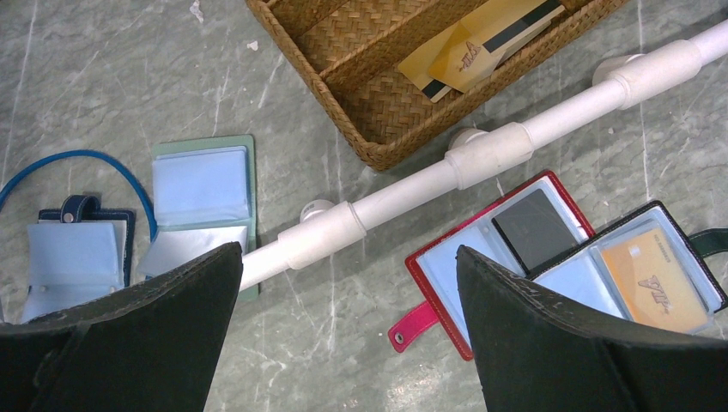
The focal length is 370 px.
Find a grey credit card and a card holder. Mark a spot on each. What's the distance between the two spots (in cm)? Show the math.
Grey credit card: pixel (529, 225), depth ≈ 32.7 cm
Card holder: pixel (504, 219), depth ≈ 32.8 cm
Difference in the image plane ≈ 2.2 cm
Depth difference = 32.8 - 32.7 = 0.1 cm
Total distance = √(difference in the image plane² + depth difference²) = √(2.2² + 0.1²) = 2.2 cm
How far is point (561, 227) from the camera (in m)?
0.33
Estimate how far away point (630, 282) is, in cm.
30.9
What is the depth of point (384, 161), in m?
0.32
